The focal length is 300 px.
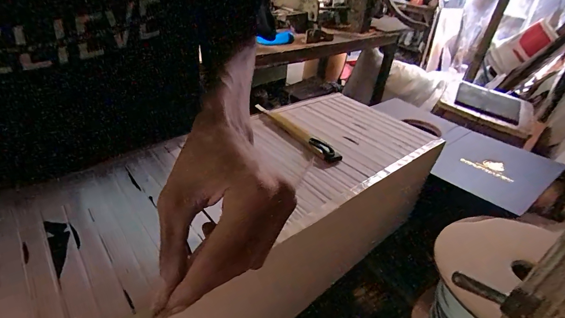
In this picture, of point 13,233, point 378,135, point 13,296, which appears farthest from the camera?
point 378,135

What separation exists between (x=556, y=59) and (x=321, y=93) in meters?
1.30

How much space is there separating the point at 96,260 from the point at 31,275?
39 mm

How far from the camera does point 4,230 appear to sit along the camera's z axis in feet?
0.78

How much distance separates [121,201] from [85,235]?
0.142 feet

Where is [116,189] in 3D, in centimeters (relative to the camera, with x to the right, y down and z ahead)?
(-15.6, 2.8, 28.2)

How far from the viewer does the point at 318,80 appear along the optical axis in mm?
2105

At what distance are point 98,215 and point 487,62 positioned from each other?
2624mm

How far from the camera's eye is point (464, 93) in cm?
123.1

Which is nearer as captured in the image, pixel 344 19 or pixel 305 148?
pixel 305 148

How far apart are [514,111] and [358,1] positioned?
1.19m

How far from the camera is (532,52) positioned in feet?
6.47

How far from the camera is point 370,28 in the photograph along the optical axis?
178.3 centimetres

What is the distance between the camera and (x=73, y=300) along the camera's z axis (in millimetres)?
192

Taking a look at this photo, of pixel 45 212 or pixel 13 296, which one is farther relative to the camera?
pixel 45 212

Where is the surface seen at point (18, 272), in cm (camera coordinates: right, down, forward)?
(-18.1, 7.8, 20.5)

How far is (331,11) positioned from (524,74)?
51.92 inches

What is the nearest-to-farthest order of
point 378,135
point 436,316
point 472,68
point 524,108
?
1. point 436,316
2. point 378,135
3. point 524,108
4. point 472,68

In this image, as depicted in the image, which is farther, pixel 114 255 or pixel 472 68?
pixel 472 68

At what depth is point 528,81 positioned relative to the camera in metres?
2.02

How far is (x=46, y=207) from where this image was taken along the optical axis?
0.26m

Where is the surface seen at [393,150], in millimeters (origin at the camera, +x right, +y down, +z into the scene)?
(143, -10, 386)

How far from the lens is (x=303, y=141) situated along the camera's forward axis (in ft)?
1.23
